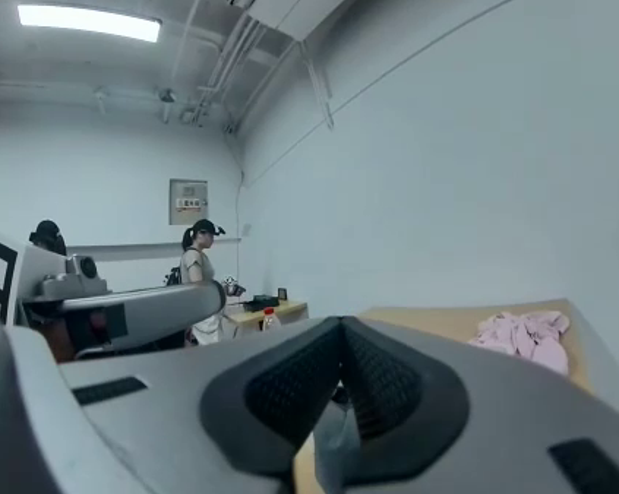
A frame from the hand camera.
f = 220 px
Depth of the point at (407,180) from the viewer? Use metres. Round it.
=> ~1.1 m
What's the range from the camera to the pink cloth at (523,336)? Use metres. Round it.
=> ~0.4 m
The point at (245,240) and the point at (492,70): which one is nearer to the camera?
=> The point at (492,70)
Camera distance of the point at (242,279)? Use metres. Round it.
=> ~3.0 m
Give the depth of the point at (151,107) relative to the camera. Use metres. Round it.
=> ~2.2 m
